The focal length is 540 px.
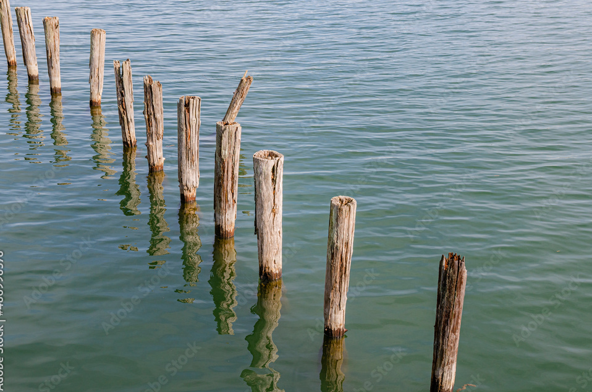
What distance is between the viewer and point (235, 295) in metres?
8.24

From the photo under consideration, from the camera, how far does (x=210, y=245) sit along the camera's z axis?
372 inches

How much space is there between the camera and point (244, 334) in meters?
7.44

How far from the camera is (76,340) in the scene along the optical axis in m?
7.15

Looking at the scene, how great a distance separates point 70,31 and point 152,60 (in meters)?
7.18

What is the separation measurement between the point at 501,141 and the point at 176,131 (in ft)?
29.4

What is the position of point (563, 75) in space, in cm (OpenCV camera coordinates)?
(967, -435, 1943)

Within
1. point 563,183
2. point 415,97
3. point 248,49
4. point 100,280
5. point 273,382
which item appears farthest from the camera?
point 248,49

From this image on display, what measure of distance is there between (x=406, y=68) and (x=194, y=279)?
50.4 ft

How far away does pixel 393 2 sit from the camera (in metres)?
34.9

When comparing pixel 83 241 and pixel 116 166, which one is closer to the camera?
pixel 83 241

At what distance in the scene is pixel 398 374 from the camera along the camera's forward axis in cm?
687

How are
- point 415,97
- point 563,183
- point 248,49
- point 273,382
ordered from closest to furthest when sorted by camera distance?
point 273,382
point 563,183
point 415,97
point 248,49

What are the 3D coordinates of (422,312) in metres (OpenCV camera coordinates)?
(1.89, 1.74, 8.03)

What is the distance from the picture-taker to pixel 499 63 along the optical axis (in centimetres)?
2118

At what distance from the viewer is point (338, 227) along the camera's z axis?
632 cm

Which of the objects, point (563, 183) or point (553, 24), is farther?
point (553, 24)

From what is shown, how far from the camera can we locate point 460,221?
34.3 ft

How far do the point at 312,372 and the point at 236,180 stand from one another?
331cm

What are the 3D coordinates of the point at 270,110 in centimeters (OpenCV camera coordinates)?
(-81, -271, 1696)

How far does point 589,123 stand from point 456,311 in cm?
1223

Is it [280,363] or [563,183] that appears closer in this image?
[280,363]

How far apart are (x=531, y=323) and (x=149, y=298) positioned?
5650 mm
